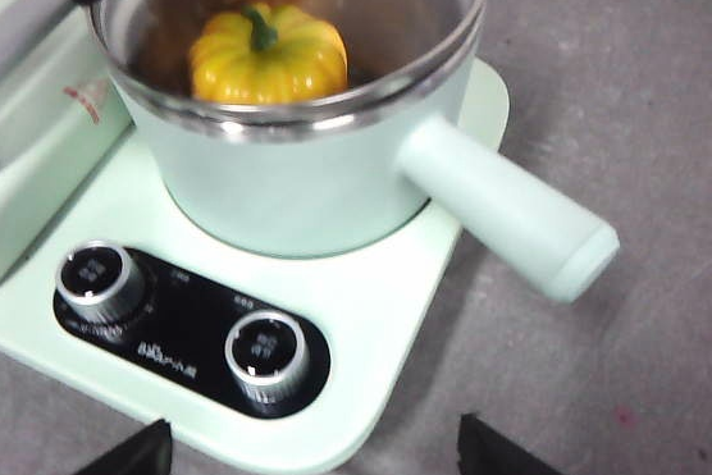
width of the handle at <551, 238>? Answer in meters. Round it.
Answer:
From the image, the width of the handle at <551, 238> is estimated at 0.03 meters.
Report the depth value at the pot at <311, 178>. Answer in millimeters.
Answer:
Looking through the camera, the pot at <311, 178> is about 223 millimeters away.
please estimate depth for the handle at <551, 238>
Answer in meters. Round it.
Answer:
The distance between the lens and the handle at <551, 238> is 0.19 meters.
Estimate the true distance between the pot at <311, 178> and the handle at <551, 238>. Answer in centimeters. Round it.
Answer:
The 3D distance between the pot at <311, 178> and the handle at <551, 238> comes to 9 centimeters.
